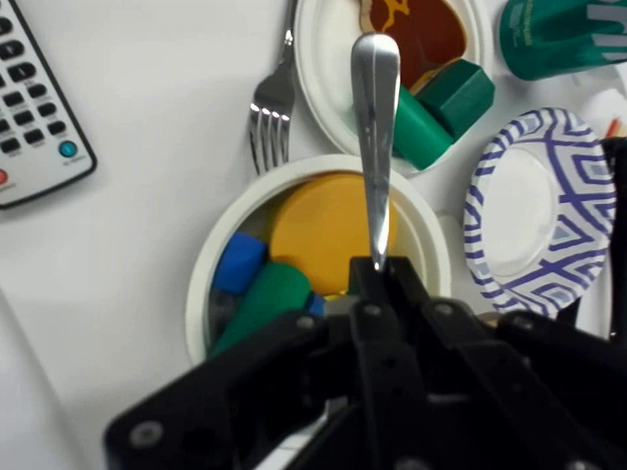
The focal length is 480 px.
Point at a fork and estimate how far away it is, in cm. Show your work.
Pixel: (272, 105)
Edges: (258, 85), (293, 88)
Size in the image = √((293 − 258)² + (88 − 85)²) = 35 px
Actual size ≈ 2.1 cm
Distance from the camera = focal length × actual size ÷ size in the image = 480 × 2.1 ÷ 35 = 28.8 cm
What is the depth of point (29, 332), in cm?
24.7
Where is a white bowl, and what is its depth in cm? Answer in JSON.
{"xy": [420, 243], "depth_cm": 31.1}
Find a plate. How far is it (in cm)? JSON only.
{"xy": [539, 216], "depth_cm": 38.9}
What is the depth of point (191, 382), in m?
0.098
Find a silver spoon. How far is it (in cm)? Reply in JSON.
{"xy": [376, 57], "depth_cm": 17.4}
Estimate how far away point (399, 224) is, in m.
0.309
